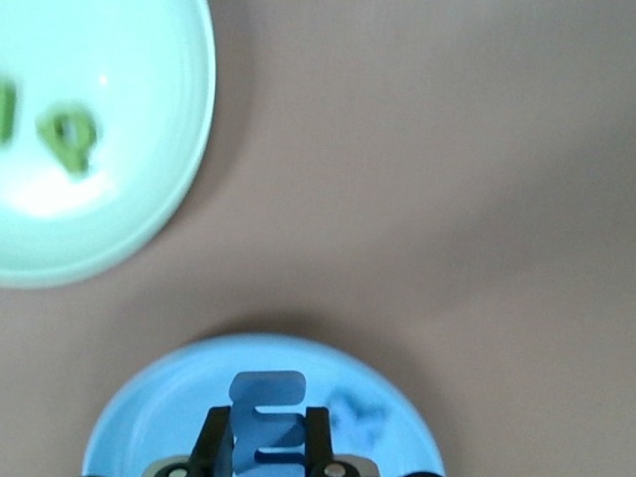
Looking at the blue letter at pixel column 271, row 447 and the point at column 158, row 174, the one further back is the point at column 158, row 174.
